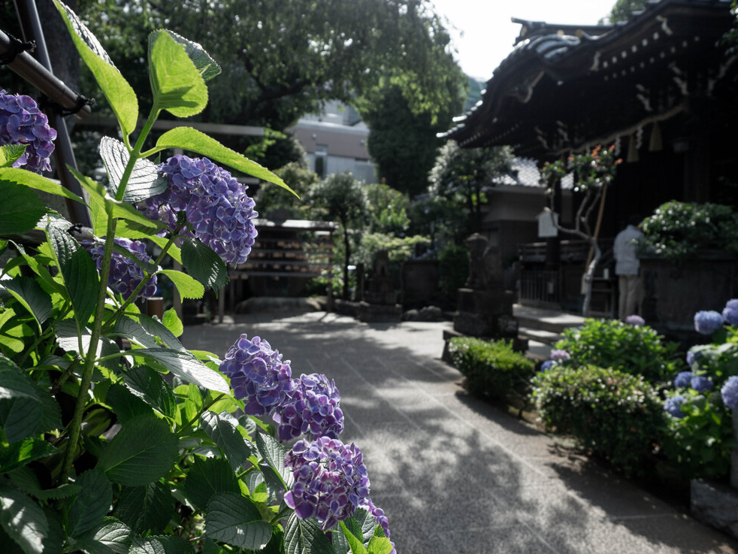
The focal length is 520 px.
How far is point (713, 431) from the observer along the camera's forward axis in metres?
3.07

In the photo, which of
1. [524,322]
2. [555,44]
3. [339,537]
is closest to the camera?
[339,537]

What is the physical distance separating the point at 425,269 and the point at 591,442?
10768 mm

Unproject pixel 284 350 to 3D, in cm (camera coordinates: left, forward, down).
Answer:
(121, 750, 105)

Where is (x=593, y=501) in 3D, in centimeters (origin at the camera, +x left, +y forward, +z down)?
(-138, 324, 138)

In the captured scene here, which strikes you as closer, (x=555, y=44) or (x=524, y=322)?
(x=555, y=44)

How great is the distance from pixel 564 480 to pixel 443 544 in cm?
124

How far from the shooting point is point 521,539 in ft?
9.10

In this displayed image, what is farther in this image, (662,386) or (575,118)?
(575,118)

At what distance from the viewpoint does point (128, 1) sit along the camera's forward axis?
11.0 meters

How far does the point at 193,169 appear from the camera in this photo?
2.34ft

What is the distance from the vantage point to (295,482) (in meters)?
0.77

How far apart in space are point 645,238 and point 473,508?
4.48 m

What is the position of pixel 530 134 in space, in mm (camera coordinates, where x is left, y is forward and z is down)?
(-3328, 10777, -2937)

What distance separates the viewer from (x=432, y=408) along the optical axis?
16.9ft

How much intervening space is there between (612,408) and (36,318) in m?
3.64

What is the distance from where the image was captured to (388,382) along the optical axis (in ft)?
20.0

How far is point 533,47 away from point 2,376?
8.61 m

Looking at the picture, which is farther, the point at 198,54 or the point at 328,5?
the point at 328,5

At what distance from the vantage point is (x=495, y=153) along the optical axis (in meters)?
16.1

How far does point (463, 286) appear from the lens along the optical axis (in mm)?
13453

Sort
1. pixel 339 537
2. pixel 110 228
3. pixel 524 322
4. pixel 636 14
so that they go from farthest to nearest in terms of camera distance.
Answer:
pixel 524 322, pixel 636 14, pixel 339 537, pixel 110 228

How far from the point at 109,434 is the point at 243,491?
619 mm
